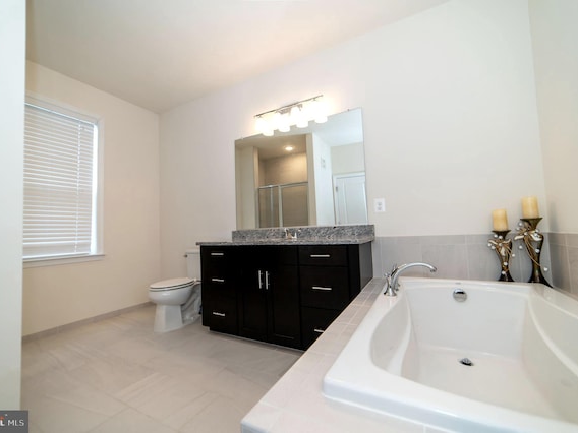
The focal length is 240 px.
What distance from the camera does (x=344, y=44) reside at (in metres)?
2.14

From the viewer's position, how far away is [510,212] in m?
1.63

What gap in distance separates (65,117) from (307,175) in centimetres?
263

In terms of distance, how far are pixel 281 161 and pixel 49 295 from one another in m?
2.59

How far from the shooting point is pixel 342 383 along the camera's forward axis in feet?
1.99

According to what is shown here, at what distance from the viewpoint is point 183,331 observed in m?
2.23

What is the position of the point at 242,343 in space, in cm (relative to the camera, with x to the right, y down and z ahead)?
(-40, 107, 198)

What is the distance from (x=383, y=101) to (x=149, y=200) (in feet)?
9.85

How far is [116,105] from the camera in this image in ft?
9.25

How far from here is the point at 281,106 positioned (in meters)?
2.43

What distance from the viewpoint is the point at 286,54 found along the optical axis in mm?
2256

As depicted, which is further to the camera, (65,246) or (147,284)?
(147,284)

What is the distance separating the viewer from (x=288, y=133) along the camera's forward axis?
2382 mm

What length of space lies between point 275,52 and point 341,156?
1181 millimetres

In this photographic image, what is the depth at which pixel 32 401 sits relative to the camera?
1.30 meters

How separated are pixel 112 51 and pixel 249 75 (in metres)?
1.27

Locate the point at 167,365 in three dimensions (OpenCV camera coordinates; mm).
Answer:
(-868, 1058, 1656)

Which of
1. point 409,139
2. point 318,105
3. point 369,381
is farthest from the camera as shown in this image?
point 318,105

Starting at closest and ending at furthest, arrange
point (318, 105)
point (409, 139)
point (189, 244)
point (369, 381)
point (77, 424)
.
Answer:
point (369, 381) < point (77, 424) < point (409, 139) < point (318, 105) < point (189, 244)

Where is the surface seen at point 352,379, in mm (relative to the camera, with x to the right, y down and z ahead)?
(164, 423, 616)

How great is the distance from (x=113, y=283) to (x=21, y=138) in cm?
207

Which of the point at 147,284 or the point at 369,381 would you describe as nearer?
the point at 369,381

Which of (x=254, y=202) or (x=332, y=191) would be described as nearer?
(x=332, y=191)
